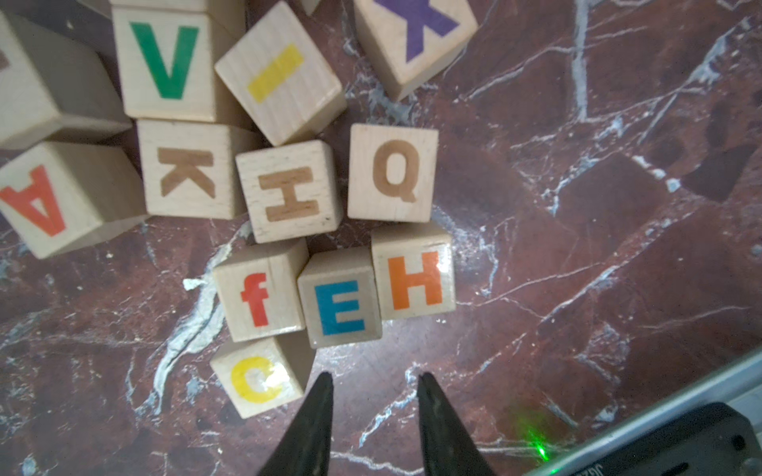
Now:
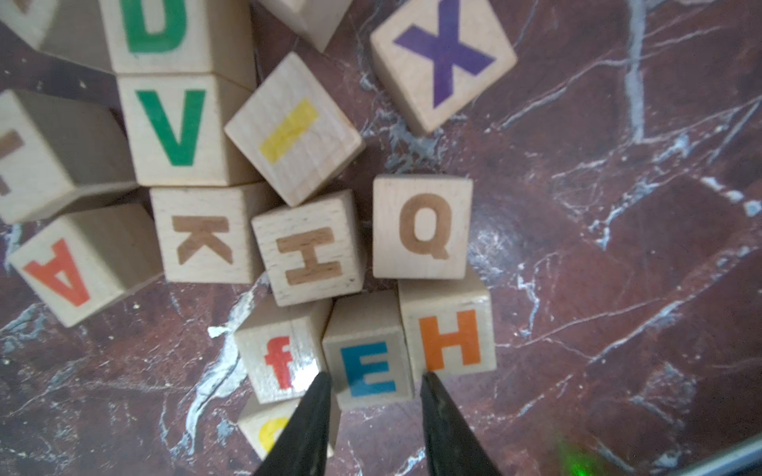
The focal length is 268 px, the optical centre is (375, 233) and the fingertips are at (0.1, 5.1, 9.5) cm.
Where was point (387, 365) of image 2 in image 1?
[357, 303]
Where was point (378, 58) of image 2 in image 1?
[360, 16]
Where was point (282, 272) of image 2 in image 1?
[263, 208]
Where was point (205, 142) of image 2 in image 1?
[195, 78]
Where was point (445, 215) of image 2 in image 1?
[413, 161]
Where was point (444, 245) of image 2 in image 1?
[412, 189]
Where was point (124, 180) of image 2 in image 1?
[109, 118]
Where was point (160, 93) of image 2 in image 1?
[154, 27]
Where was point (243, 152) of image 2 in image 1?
[231, 90]
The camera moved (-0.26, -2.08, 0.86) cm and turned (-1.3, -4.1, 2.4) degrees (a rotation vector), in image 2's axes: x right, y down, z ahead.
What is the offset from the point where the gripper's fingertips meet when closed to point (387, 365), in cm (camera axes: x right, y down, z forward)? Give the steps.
Match in image 1: (357, 303)
Lens distortion: small
Corrected for the turn = (357, 303) rotated by (1.3, 4.1, -2.4) degrees = (379, 297)
Shift in y = 297 - 365 = -68 px
Pixels from centre = 297 - 233 = 64 px
Depth = (focal length · move down - pixels from centre · move ahead) / shift = (268 · (-2.08) - 64 · 0.86) / (-68) = (-557.44 - 55.04) / (-68) = -612.48 / (-68) = 9.0 cm
Right of the camera ≈ 0.4 cm
Down from the camera ≈ 4.1 cm
Offset = (right, down, depth) - fingertips = (0.4, 4.1, 9.0) - (0.1, 5.1, 9.5) = (0.3, -1.0, -0.5) cm
Is that point where the fingertips would close? maybe
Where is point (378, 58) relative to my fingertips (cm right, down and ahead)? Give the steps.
Match in image 1: (360, 16)
Lens distortion: small
Corrected for the turn = (360, 16) rotated by (1.3, 4.1, -2.4) degrees = (370, 7)
Shift in y = 7 - 58 = -51 px
Pixels from centre = 7 - 233 = -226 px
Depth = (focal length · move down - pixels from centre · move ahead) / shift = (268 · (-2.08) - (-226) · 0.86) / (-51) = (-557.44 - (-194.36)) / (-51) = -363.08 / (-51) = 7.1 cm
Right of the camera ≈ 0.1 cm
Down from the camera ≈ -4.3 cm
Offset = (right, down, depth) - fingertips = (0.1, -4.3, 7.1) - (0.1, 5.1, 9.5) = (0.0, -9.4, -2.4) cm
Is that point where the fingertips would close? no
